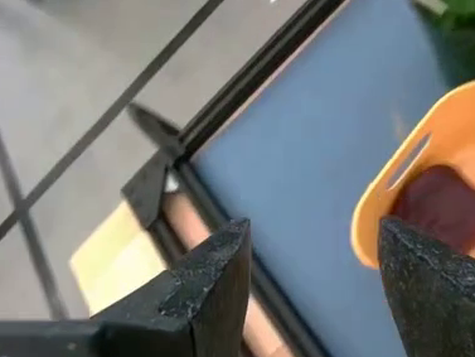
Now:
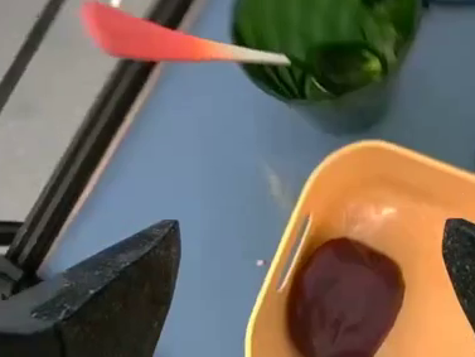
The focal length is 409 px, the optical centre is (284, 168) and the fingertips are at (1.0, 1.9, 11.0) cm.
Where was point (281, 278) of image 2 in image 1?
[392, 183]
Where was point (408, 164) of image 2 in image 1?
out of view
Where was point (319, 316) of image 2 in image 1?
[417, 215]
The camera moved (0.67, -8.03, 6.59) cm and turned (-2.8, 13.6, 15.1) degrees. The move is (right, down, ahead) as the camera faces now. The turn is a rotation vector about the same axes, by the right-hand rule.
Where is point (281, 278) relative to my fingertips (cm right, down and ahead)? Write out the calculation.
Match in image 1: (392, 183)
Lens distortion: small
Without the rotation = (392, 183) rotated by (2.8, -13.6, -15.1) degrees = (291, 148)
Shift in y = 148 - 278 = -130 px
Pixels from centre = 148 - 168 = -20 px
Depth = (focal length · move down - pixels from centre · move ahead) / shift = (409 · (-8.03) - (-20) · 6.59) / (-130) = (-3284.27 - (-131.8)) / (-130) = -3152.47 / (-130) = 24.2 cm
Right of the camera = (x - centre x) · depth / focal length = (281 - 284) · 24.2 / 409 = -0.2 cm
Down from the camera = (y - centre y) · depth / focal length = (278 - 168) · 24.2 / 409 = 6.5 cm
From the fingertips = (right, down, depth) - fingertips = (-0.2, 6.5, 24.2) - (1.0, 1.9, 11.0) = (-1.2, 4.6, 13.2) cm
Is that point where the fingertips would close? no
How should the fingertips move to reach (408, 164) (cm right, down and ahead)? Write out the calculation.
Match in image 1: out of view, so can't triangulate
Depth ≈ 21.2 cm
Right of the camera = (x - centre x) · depth / focal length = (408 - 284) · 21.2 / 409 = 6.4 cm
Down from the camera = (y - centre y) · depth / focal length = (164 - 168) · 21.2 / 409 = -0.2 cm
From the fingertips = (right, down, depth) - fingertips = (6.4, -0.2, 21.2) - (1.0, 1.9, 11.0) = (5.4, -2.1, 10.2) cm
Is that point where the fingertips would close? no
